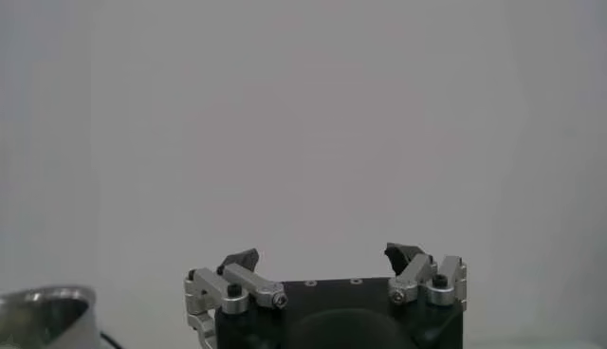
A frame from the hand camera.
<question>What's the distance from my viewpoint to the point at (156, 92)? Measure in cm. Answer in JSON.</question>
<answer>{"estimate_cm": 47.7}</answer>
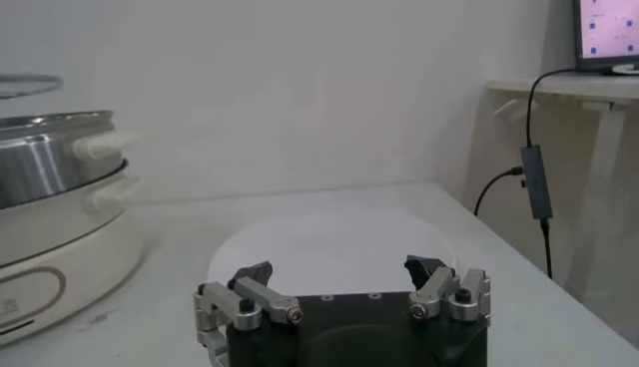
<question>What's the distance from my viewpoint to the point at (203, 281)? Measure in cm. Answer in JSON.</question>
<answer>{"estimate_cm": 44.6}</answer>
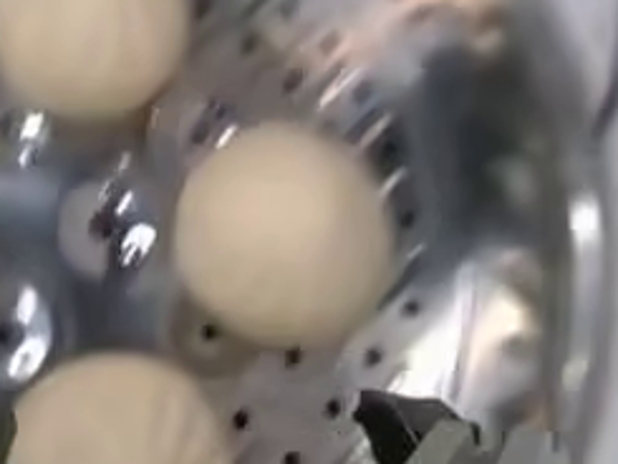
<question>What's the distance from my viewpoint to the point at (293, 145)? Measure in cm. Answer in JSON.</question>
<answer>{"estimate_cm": 25.9}</answer>
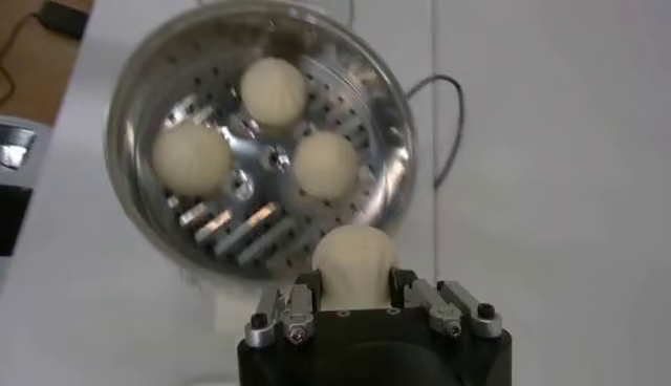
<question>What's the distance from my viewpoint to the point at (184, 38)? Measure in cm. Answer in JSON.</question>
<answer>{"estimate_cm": 35.2}</answer>
